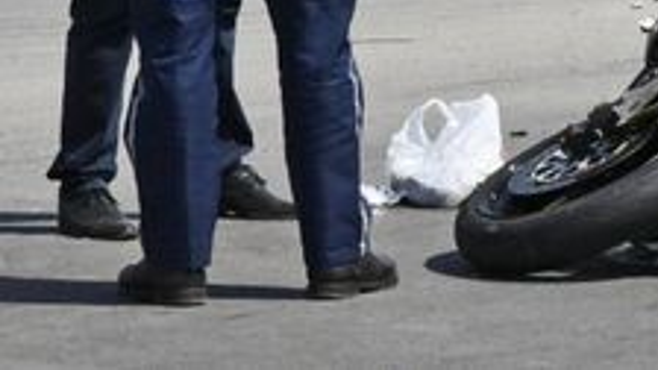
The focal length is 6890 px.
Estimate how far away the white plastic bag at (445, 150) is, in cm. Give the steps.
Edge pixels: (386, 150), (504, 150)
Real span ≈ 26.5 cm
Span in the image = 504 - 386 = 118 px
Depth = focal length · real span / span in the image = 6890 · 26.5 / 118 = 1547.3 cm
